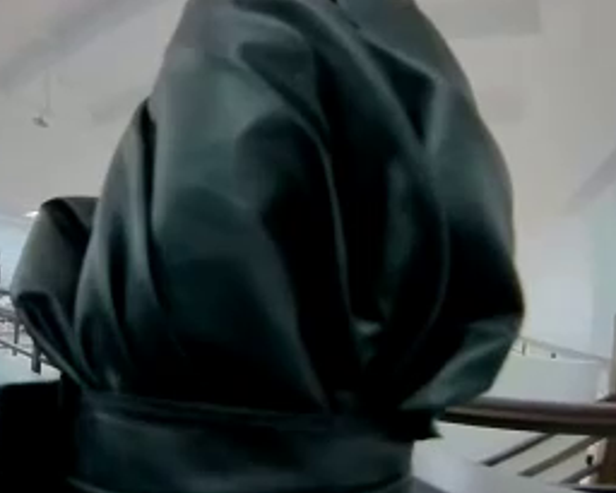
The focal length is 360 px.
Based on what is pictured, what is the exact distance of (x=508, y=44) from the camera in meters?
2.90

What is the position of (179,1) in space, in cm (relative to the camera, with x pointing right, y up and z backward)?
(-93.6, 194.3, -239.8)

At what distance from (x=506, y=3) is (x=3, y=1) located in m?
4.01

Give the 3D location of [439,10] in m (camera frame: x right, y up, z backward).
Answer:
(1.148, 1.922, -2.708)

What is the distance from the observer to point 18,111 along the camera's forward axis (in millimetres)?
3335

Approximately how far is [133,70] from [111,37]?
1.862 ft

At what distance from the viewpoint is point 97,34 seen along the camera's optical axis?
102.28 inches

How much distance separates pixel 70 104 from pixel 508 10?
15.125 feet

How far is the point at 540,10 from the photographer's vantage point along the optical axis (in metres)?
2.55

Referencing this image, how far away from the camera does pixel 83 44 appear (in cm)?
267.9

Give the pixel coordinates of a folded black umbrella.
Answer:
(282, 272)

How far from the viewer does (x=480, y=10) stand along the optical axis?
2662 mm

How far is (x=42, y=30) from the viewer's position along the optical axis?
2.38 m

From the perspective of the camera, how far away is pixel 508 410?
2.738ft
